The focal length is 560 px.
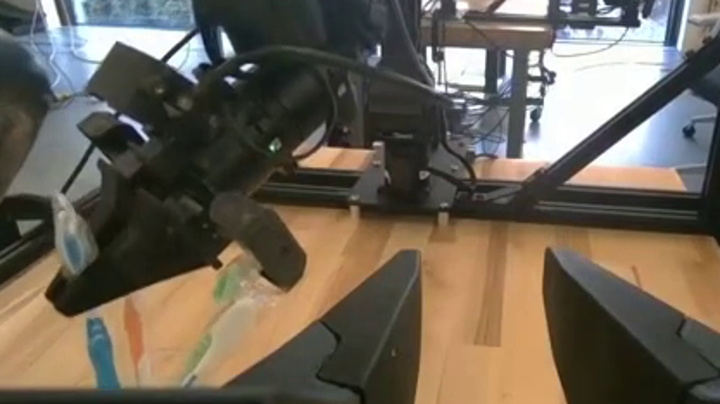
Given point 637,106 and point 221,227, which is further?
point 637,106

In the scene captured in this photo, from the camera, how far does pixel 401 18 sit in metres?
0.55

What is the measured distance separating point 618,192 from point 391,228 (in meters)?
0.28

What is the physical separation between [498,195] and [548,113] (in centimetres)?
270.5

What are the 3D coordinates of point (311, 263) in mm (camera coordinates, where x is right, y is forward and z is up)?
(-48, 602, -63)

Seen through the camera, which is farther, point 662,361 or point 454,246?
point 454,246

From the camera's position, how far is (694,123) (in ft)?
9.88

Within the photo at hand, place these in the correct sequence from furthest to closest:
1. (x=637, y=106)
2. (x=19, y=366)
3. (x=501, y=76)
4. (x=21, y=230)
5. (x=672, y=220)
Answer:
(x=501, y=76), (x=21, y=230), (x=672, y=220), (x=637, y=106), (x=19, y=366)

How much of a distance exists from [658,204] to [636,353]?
65.0 cm

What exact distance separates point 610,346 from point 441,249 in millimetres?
538

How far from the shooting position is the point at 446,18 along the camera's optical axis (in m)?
1.84

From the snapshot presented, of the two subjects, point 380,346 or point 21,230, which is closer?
point 380,346

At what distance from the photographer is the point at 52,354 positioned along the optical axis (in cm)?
50.7

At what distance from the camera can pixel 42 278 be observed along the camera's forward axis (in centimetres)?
61.2

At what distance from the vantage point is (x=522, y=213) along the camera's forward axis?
642mm

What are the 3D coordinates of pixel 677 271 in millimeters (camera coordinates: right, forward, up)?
(323, 535, -72)

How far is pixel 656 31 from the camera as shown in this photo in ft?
13.51

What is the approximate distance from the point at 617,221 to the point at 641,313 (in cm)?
60.1

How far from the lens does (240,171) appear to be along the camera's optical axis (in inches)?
11.74

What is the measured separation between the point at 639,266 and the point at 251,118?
1.445ft

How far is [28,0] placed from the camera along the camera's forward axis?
180.41 inches

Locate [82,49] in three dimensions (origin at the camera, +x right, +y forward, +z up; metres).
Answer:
(-2.206, 4.731, 1.236)

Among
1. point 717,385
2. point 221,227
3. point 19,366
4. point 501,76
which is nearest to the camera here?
point 717,385
